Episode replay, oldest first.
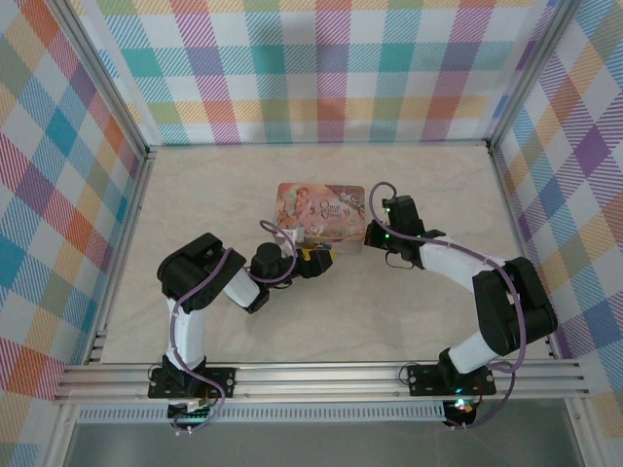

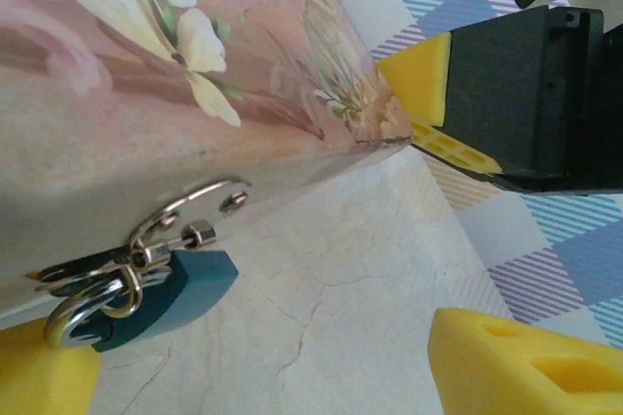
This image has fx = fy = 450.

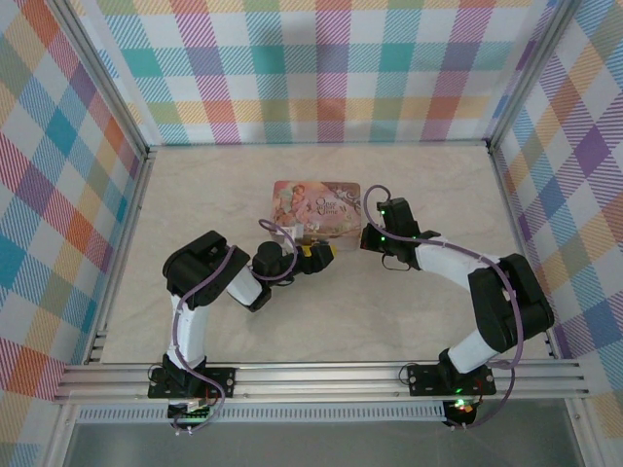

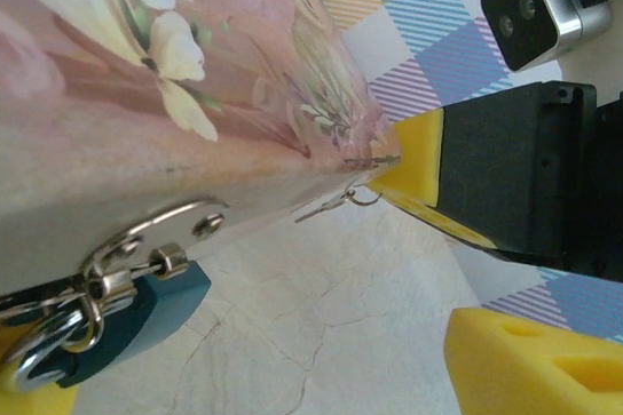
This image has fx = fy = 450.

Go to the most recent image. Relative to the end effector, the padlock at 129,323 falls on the left.
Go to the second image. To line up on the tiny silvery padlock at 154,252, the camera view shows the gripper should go up.
